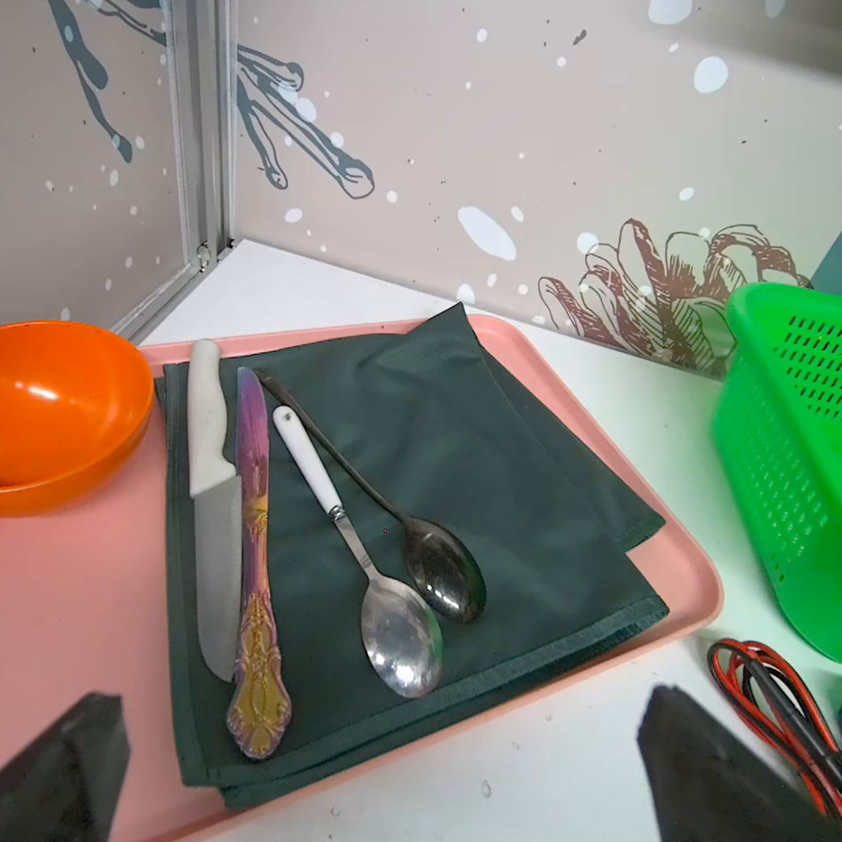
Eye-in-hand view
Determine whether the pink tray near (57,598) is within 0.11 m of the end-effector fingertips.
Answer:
No
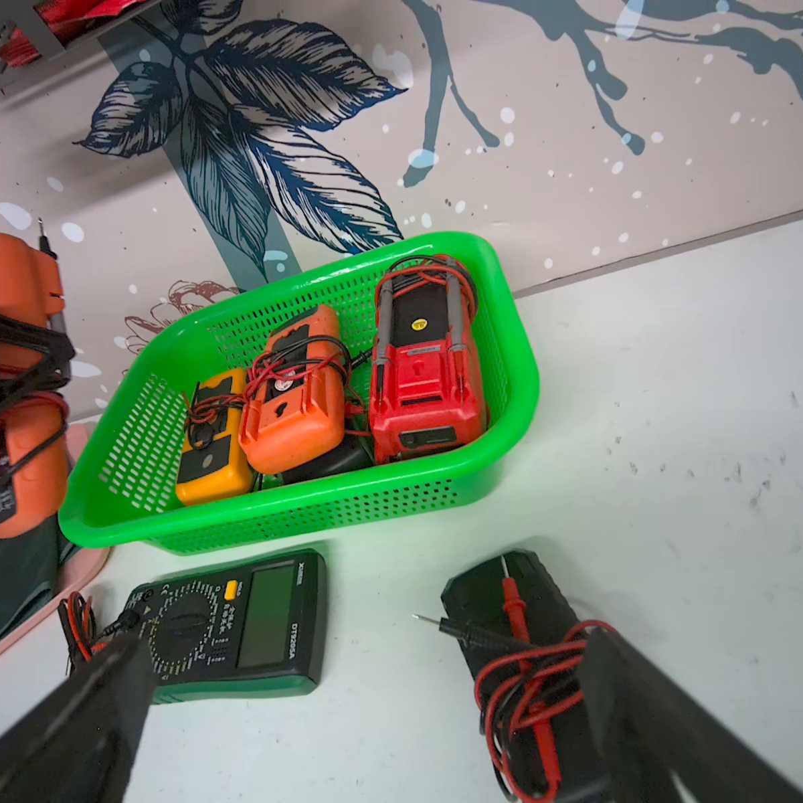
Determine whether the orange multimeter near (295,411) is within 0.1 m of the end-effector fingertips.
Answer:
No
